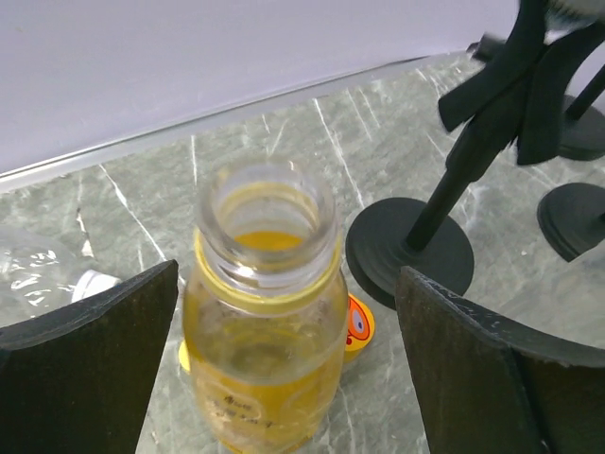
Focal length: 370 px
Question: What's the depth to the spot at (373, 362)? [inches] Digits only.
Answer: 10.6

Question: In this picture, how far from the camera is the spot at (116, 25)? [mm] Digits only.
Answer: 300

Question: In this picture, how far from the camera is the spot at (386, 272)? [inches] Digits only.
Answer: 11.5

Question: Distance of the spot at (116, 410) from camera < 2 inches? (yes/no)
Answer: No.

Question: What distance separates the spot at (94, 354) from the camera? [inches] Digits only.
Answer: 3.5

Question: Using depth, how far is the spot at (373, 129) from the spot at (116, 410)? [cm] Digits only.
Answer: 37.7

